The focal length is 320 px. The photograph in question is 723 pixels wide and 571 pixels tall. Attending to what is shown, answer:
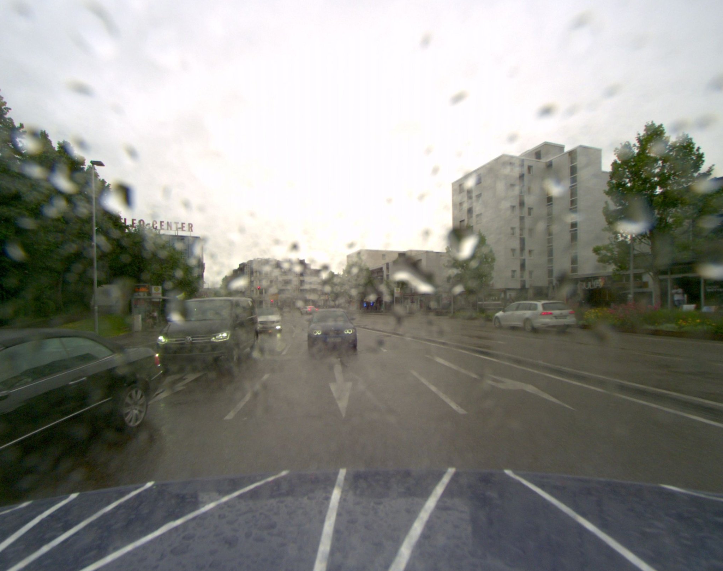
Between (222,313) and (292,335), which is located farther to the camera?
(292,335)

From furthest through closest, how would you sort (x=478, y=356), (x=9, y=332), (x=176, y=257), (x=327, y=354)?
(x=176, y=257) > (x=9, y=332) > (x=327, y=354) > (x=478, y=356)

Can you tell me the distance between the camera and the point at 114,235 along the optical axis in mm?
27126

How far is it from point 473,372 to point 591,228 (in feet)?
142

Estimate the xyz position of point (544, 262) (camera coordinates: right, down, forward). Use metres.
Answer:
(24.18, -2.87, 44.40)

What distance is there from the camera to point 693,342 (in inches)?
432

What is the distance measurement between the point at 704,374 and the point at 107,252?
122ft

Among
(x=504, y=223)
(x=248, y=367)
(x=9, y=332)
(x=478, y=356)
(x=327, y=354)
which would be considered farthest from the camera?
(x=504, y=223)

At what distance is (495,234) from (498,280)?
6071mm

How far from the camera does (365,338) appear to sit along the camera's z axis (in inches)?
607

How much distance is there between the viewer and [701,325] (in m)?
11.3

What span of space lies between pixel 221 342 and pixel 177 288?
27759mm

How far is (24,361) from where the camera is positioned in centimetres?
274

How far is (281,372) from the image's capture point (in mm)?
7959

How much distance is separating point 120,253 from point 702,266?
46365 millimetres

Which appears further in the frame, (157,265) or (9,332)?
(157,265)

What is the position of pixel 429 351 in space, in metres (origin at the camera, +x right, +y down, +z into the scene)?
(2.20, 2.19, 10.51)

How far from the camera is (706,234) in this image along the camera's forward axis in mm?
20195

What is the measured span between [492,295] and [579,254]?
11.4 metres

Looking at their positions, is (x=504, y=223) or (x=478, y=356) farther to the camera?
(x=504, y=223)

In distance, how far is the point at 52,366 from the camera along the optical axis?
10.1ft

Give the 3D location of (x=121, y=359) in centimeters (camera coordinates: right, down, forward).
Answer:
(-342, 105, 432)

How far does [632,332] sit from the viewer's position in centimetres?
1325
